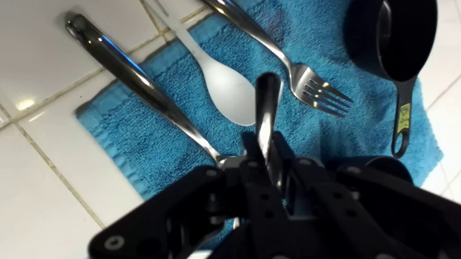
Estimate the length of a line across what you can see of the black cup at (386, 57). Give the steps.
Physical size ~ 7.2 cm
Opposite edges: (346, 48), (422, 66)
Size in pixels = sqrt((422 - 346)**2 + (66 - 48)**2) = 78 px
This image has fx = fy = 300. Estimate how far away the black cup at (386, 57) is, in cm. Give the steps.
Distance = focal length * physical size / size in pixels = 300 * 7.2 / 78 = 27.7 cm
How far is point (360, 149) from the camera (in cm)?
30.0
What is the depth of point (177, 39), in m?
0.22
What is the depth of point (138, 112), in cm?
20.9
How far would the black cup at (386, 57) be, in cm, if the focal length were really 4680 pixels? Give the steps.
Distance = focal length * physical size / size in pixels = 4680 * 7.2 / 78 = 432.0 cm
